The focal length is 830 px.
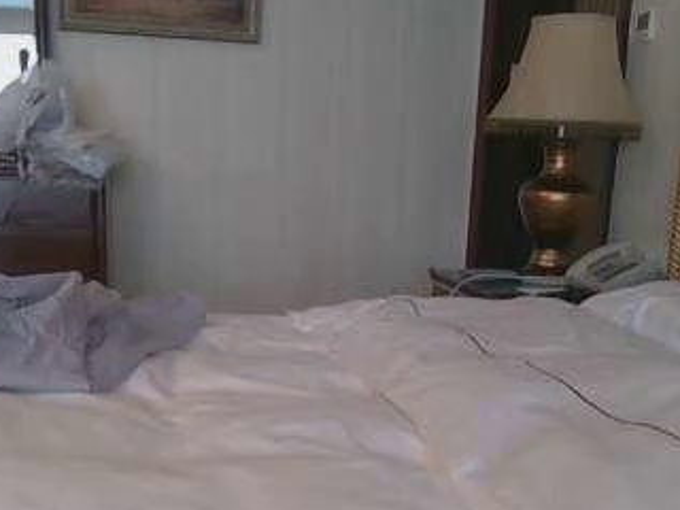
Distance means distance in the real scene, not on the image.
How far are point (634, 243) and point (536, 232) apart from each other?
281mm

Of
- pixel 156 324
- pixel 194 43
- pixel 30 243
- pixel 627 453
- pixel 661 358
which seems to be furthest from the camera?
pixel 194 43

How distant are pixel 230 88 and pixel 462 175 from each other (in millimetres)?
1077

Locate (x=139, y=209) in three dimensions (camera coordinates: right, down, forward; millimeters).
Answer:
(-845, -188, 3519)

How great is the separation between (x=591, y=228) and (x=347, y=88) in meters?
1.460

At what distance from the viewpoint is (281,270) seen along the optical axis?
3.675 m

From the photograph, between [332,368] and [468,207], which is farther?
[468,207]

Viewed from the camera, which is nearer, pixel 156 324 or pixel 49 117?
pixel 156 324

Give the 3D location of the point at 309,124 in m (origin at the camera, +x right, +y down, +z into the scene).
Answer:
(-0.134, -0.545, 3.626)

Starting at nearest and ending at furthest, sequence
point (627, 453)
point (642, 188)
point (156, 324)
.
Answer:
point (627, 453) → point (156, 324) → point (642, 188)

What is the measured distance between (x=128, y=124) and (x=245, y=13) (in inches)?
25.81

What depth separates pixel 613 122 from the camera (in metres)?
2.319

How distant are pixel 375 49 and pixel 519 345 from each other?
103.86 inches

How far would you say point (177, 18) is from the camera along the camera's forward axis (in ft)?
11.365

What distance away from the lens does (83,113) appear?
343.2cm

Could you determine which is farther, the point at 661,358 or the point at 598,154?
the point at 598,154

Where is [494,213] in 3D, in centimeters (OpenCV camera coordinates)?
(66.1, -17.0, 367.9)

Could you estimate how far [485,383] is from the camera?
0.938 metres

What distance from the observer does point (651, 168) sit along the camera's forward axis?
7.959ft

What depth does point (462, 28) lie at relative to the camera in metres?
3.709

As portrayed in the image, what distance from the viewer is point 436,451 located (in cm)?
82.0

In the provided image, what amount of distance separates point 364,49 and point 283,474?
3.076 meters

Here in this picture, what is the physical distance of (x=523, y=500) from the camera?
0.658m
